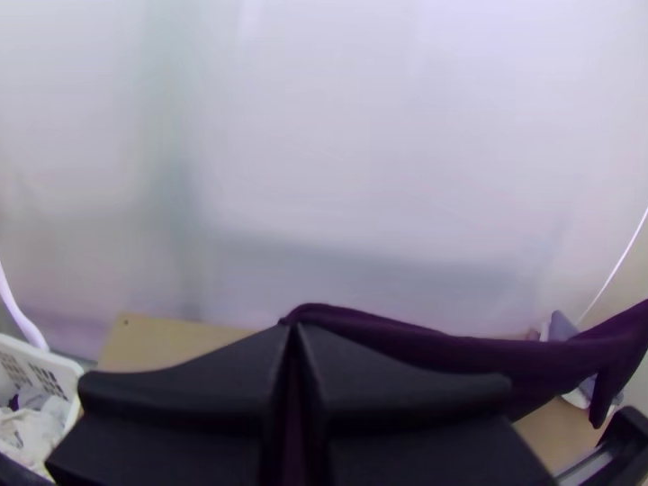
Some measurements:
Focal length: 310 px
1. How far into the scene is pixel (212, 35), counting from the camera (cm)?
31.9cm
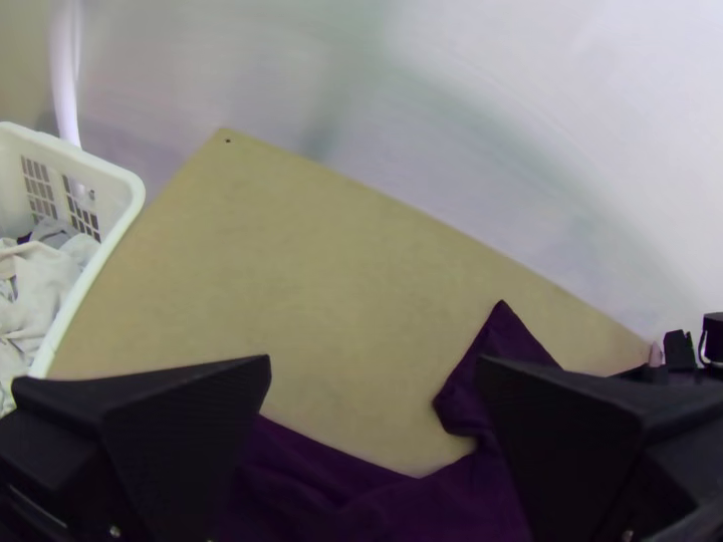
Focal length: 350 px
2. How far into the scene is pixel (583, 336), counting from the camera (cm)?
49.6cm
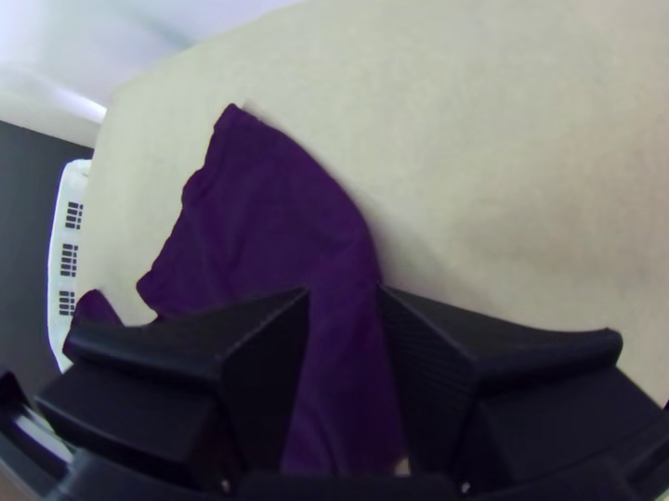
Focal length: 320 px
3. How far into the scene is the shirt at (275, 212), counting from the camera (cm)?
18.9cm
